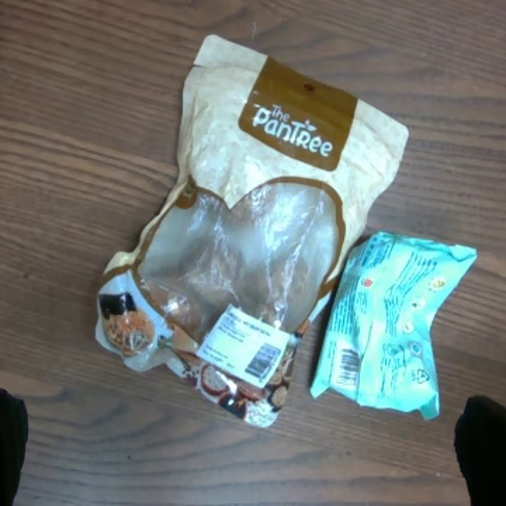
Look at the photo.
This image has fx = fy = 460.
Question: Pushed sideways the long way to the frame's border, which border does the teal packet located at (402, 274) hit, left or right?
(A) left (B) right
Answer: (A)

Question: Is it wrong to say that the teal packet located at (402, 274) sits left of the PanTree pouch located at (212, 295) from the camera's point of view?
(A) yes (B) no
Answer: (A)

